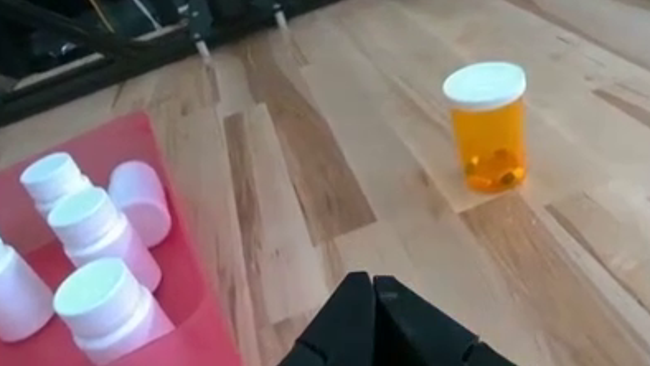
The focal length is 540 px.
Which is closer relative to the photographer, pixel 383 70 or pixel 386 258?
pixel 386 258

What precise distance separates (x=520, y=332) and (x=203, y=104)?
0.420 metres

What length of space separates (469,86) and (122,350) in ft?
0.742

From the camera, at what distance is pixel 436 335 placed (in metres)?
0.076

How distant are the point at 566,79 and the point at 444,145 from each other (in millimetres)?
111

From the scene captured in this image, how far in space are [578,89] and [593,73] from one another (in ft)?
0.083

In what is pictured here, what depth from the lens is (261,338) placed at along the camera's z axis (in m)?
0.280

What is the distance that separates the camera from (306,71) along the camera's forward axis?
55.5 centimetres

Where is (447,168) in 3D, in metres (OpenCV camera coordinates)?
(0.082, -0.009, 0.354)

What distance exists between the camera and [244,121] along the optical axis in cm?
50.4

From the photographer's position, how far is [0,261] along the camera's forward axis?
0.318m

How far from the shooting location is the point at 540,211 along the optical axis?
0.974ft

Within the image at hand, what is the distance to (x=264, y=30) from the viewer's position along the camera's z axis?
704mm

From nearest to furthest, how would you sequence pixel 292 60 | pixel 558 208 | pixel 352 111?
pixel 558 208, pixel 352 111, pixel 292 60

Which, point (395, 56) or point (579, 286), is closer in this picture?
point (579, 286)

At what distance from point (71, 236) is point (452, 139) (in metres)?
0.256

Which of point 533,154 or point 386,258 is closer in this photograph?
point 386,258

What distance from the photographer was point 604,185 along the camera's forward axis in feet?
0.981

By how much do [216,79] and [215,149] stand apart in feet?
0.536

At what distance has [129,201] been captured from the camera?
356 millimetres

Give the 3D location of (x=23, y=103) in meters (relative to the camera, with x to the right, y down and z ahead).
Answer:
(-0.396, -0.105, 0.703)

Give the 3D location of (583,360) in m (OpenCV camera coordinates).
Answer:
(0.109, 0.075, 0.220)

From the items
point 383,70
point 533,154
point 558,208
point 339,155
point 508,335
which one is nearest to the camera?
point 508,335
